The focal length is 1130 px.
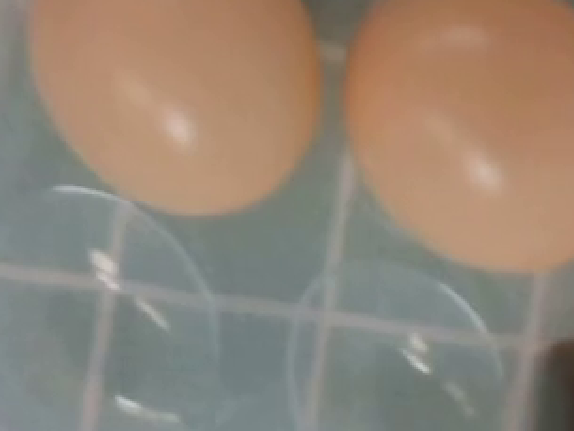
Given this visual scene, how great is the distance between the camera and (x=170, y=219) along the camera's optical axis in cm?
20.9

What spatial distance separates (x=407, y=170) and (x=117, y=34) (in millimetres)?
49

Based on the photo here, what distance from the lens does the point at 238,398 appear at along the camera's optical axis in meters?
0.213

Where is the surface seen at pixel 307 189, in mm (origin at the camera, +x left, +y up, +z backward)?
(-4, 5, -211)

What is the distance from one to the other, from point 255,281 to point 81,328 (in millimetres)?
33

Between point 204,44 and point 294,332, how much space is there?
6.5 centimetres

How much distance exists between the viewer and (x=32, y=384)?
208 millimetres

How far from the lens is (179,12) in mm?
172

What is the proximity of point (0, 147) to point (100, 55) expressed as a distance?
0.144 feet

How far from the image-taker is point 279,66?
17.7 centimetres

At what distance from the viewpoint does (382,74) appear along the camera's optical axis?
0.178 metres

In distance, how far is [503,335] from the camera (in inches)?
8.58

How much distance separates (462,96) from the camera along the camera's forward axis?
0.579 feet

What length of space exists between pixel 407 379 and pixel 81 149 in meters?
0.079

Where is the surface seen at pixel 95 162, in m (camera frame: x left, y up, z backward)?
(0.030, 0.008, -0.178)

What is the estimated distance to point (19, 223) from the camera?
0.676ft

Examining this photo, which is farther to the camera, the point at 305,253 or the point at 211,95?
the point at 305,253

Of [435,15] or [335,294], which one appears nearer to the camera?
[435,15]

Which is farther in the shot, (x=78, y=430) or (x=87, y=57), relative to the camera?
(x=78, y=430)

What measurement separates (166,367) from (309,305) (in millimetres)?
29

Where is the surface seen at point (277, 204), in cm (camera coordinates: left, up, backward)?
(0.2, 0.2, -21.0)
